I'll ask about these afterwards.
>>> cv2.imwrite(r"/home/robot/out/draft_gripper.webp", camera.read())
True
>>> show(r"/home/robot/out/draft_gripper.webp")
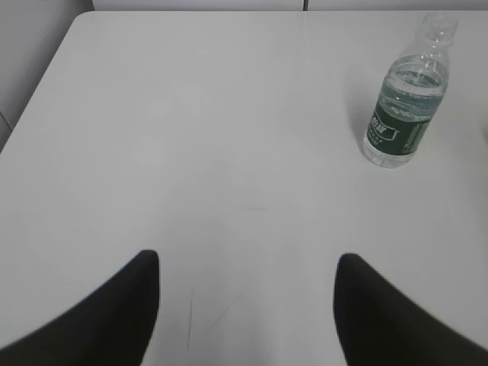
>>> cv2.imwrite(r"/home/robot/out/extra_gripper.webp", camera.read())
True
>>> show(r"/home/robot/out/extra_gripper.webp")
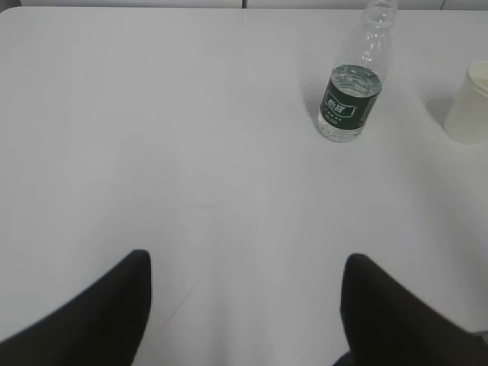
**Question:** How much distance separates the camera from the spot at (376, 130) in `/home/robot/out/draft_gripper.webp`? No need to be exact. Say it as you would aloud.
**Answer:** Forty-two centimetres.

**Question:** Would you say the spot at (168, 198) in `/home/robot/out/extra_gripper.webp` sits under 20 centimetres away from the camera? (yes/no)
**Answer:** No.

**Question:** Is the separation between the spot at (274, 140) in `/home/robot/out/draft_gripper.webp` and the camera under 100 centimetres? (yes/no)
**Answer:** Yes.

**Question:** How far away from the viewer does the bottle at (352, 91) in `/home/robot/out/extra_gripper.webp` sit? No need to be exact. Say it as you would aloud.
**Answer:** Forty-one centimetres.

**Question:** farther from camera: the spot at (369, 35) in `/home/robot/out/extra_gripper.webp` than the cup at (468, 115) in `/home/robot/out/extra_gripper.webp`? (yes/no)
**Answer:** No.

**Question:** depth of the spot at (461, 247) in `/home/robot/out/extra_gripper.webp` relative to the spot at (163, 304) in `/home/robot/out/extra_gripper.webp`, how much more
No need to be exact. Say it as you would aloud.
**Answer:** Six centimetres.

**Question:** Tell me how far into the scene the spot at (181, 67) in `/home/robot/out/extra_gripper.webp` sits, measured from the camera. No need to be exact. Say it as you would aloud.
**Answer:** Fifty-five centimetres.

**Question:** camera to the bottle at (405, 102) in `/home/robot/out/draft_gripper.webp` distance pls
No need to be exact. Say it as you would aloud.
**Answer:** Thirty-seven centimetres.

